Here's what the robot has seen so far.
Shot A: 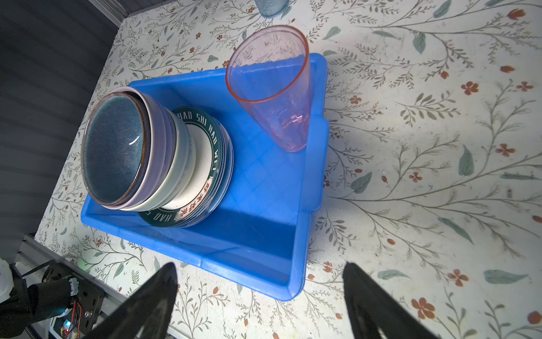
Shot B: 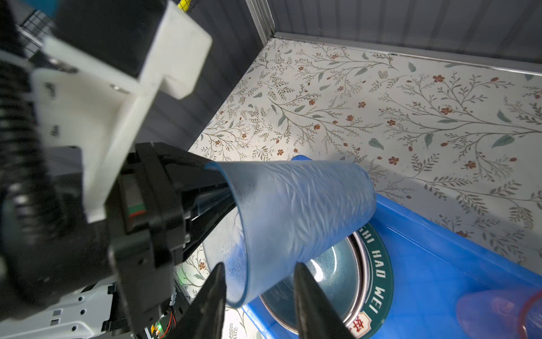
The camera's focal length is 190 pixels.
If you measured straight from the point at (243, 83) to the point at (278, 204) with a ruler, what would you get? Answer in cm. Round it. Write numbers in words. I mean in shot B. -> Fifty-nine centimetres
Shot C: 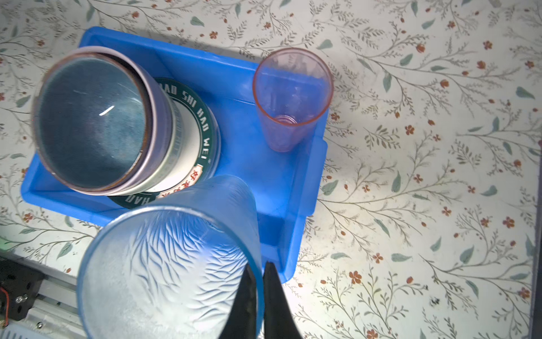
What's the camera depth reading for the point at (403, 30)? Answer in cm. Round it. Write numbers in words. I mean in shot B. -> Forty-five centimetres
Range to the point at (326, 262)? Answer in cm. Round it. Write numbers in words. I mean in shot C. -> Thirty centimetres
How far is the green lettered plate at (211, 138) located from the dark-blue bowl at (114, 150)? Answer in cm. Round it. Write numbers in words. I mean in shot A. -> Fifteen centimetres
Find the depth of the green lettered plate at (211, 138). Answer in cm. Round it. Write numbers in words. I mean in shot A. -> Thirty-two centimetres
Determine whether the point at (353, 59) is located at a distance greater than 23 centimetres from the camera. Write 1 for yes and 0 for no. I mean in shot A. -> 1
